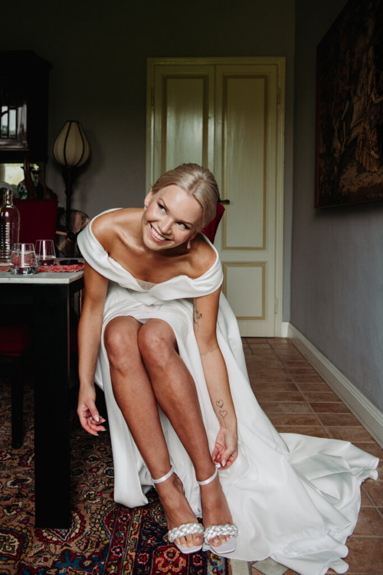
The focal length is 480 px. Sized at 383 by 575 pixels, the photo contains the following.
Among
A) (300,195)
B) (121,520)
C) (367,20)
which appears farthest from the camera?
(300,195)

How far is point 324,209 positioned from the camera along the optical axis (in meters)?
3.22

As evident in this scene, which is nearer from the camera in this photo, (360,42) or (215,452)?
(215,452)

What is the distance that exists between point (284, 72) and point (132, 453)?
12.4ft

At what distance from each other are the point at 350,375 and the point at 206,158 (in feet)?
8.16

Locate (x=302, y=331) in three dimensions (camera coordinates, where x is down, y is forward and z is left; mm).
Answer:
(360, 3883, -907)

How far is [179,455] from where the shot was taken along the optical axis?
155cm

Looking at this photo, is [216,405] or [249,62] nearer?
[216,405]

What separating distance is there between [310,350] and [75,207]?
2.48 m

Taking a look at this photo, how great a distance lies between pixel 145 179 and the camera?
4371 mm

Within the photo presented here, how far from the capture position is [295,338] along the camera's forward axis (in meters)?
4.08

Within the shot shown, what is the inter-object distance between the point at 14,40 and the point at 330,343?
3795 mm

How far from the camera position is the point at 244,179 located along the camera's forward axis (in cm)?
432

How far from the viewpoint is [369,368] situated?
2.30 metres

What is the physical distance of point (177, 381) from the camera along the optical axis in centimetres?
136

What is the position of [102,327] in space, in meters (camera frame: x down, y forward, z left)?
(0.13, 1.58, 0.30)

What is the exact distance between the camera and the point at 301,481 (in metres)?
1.50

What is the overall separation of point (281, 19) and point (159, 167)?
1.70m

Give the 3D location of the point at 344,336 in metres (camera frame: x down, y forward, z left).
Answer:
(0.28, 2.71, -0.87)

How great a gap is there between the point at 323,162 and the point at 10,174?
2858mm

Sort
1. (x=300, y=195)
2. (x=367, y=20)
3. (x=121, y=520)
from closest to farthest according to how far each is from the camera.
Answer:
(x=121, y=520) → (x=367, y=20) → (x=300, y=195)

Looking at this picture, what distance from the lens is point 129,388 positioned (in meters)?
1.38

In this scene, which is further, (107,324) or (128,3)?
(128,3)
